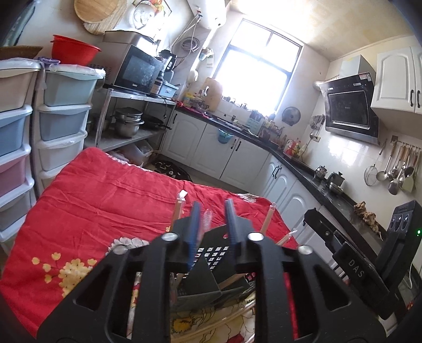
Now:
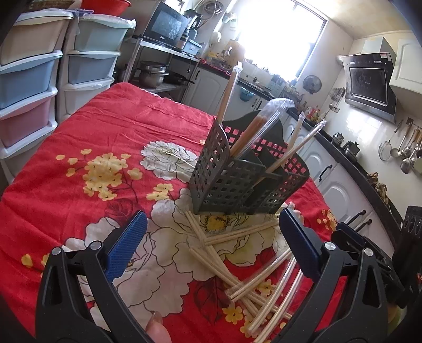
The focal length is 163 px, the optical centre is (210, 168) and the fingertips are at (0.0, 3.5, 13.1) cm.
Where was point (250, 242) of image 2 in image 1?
[216, 335]
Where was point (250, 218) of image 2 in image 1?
[217, 313]
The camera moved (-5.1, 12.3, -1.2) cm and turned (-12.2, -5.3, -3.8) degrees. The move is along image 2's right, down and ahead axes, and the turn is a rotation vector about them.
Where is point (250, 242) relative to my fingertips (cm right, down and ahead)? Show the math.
Same point in image 1: (216, 335)
Lens distortion: too large to triangulate
Estimated depth ≈ 22.4 cm
Right of the camera ≈ 6.0 cm
Down from the camera ≈ 11.3 cm
Offset = (right, down, depth) − fingertips = (6.0, 11.3, 22.4) − (0.0, 3.5, 13.1) = (6.0, 7.8, 9.3) cm
Between the fingers? no
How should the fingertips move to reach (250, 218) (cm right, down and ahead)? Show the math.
Same point in image 1: (217, 313)
Lens distortion: too large to triangulate
Estimated depth ≈ 25.7 cm
Right of the camera ≈ 6.7 cm
Down from the camera ≈ 8.3 cm
Offset = (right, down, depth) − fingertips = (6.7, 8.3, 25.7) − (0.0, 3.5, 13.1) = (6.7, 4.8, 12.6) cm
Between the fingers? no
